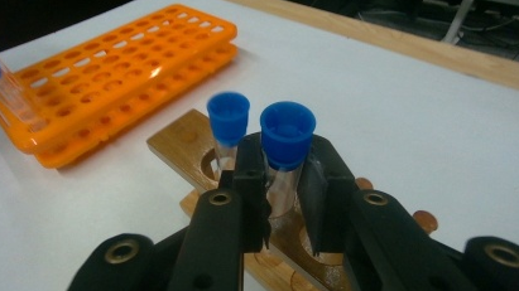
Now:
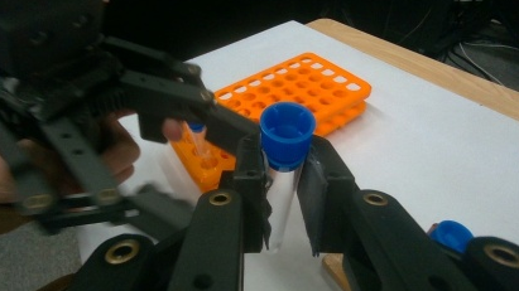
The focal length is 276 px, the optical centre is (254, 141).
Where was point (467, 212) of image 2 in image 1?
[333, 131]
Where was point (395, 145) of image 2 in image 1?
[269, 83]
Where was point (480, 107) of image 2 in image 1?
[347, 40]
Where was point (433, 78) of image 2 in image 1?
[311, 23]
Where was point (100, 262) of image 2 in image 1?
on the gripper
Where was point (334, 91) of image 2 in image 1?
[196, 35]
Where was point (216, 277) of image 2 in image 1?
on the gripper
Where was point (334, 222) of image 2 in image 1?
on the gripper
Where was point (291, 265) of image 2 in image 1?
[150, 220]
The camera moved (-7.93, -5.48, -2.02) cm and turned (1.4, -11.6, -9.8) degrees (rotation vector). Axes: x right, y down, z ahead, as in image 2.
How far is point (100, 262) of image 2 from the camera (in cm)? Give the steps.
Match in image 1: it moves with the camera, so can't triangulate
Depth ~ 5.1 cm
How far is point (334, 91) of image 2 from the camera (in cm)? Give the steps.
Match in image 1: (196, 35)
Lens distortion: small
Corrected for the turn = (196, 35) rotated by (-1.4, 11.6, 9.8) degrees = (270, 41)
Parallax in x = 270 - 334 = -64 px
Pixels from centre = 270 - 254 = 16 px
Depth = (focal length * move right - pixels from centre * move ahead) / parallax = (276 * (-7.93) - 16 * (-2.02)) / (-64) = (-2188.68 - (-32.32)) / (-64) = -2156.36 / (-64) = 33.7 cm
